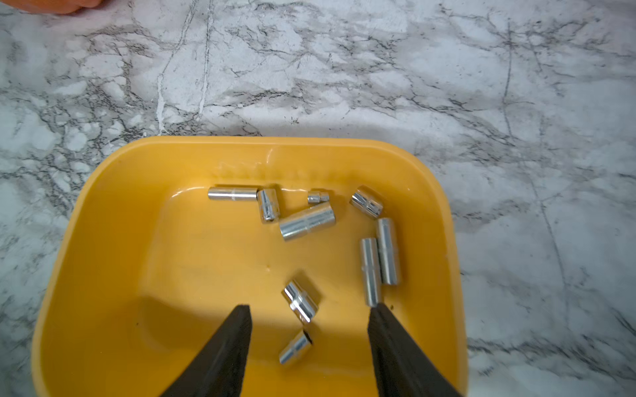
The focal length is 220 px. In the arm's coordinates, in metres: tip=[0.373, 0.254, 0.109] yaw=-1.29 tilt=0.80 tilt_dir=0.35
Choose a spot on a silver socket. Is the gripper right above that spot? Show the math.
Silver socket: pixel (372, 279)
Going straight down, the gripper lands at: (319, 299)
Gap right in the picture ~ 0.041 m
Gap up in the picture ~ 0.016 m
Picture right, in the arm's axes = (cos(yaw), sin(yaw)) = (cos(-1.29), sin(-1.29)) = (0.277, -0.961)
Picture up, in the arm's axes = (-sin(yaw), cos(yaw)) = (0.961, 0.277)
Move = gap right * picture right + gap up * picture up = 0.041 * (0.277, -0.961) + 0.016 * (0.961, 0.277) = (0.027, -0.035) m
New position = tip + move = (0.373, 0.254) + (0.027, -0.035) = (0.400, 0.219) m
Distance to move = sqrt(0.027**2 + (-0.035)**2) = 0.044 m
Lined up (within 0.02 m)? 0.044 >= 0.02, so no
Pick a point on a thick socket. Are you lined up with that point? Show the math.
Thick socket: pixel (314, 218)
Going straight down, the gripper lands at: (319, 299)
Gap right in the picture ~ -0.004 m
Gap up in the picture ~ 0.059 m
Picture right, in the arm's axes = (cos(yaw), sin(yaw)) = (cos(-1.29), sin(-1.29)) = (0.277, -0.961)
Picture up, in the arm's axes = (-sin(yaw), cos(yaw)) = (0.961, 0.277)
Move = gap right * picture right + gap up * picture up = -0.004 * (0.277, -0.961) + 0.059 * (0.961, 0.277) = (0.056, 0.020) m
New position = tip + move = (0.373, 0.254) + (0.056, 0.020) = (0.429, 0.274) m
Distance to move = sqrt(0.056**2 + 0.020**2) = 0.059 m
Lined up (within 0.02 m)? 0.059 >= 0.02, so no
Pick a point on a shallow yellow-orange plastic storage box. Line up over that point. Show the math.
Shallow yellow-orange plastic storage box: pixel (166, 255)
Going straight down, the gripper lands at: (319, 299)
Gap right in the picture ~ -0.137 m
Gap up in the picture ~ 0.032 m
Picture right, in the arm's axes = (cos(yaw), sin(yaw)) = (cos(-1.29), sin(-1.29)) = (0.277, -0.961)
Picture up, in the arm's axes = (-sin(yaw), cos(yaw)) = (0.961, 0.277)
Move = gap right * picture right + gap up * picture up = -0.137 * (0.277, -0.961) + 0.032 * (0.961, 0.277) = (-0.007, 0.141) m
New position = tip + move = (0.373, 0.254) + (-0.007, 0.141) = (0.366, 0.395) m
Distance to move = sqrt((-0.007)**2 + 0.141**2) = 0.141 m
Already lined up (within 0.02 m)? 0.141 >= 0.02, so no
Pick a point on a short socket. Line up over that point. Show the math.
Short socket: pixel (268, 201)
Going straight down, the gripper lands at: (319, 299)
Gap right in the picture ~ -0.043 m
Gap up in the picture ~ 0.073 m
Picture right, in the arm's axes = (cos(yaw), sin(yaw)) = (cos(-1.29), sin(-1.29)) = (0.277, -0.961)
Picture up, in the arm's axes = (-sin(yaw), cos(yaw)) = (0.961, 0.277)
Move = gap right * picture right + gap up * picture up = -0.043 * (0.277, -0.961) + 0.073 * (0.961, 0.277) = (0.058, 0.062) m
New position = tip + move = (0.373, 0.254) + (0.058, 0.062) = (0.431, 0.316) m
Distance to move = sqrt(0.058**2 + 0.062**2) = 0.085 m
Already lined up (within 0.02 m)? 0.085 >= 0.02, so no
